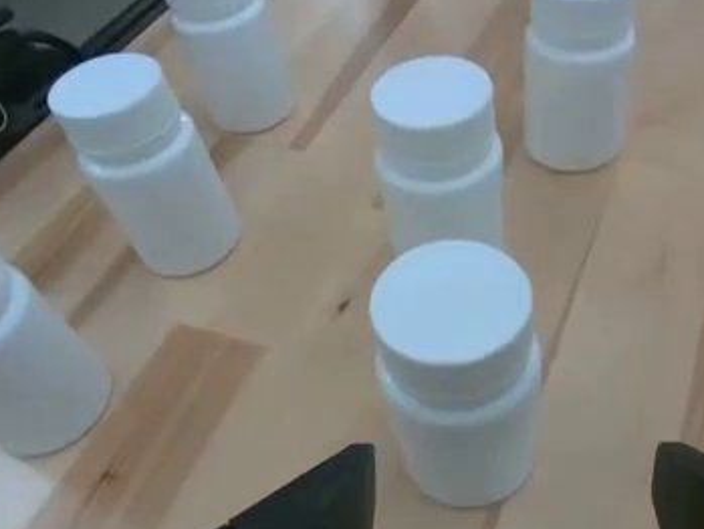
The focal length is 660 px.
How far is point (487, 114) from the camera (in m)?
0.186
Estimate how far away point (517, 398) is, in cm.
15.0
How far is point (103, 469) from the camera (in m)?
0.205
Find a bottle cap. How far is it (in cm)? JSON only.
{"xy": [113, 101], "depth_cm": 19.8}
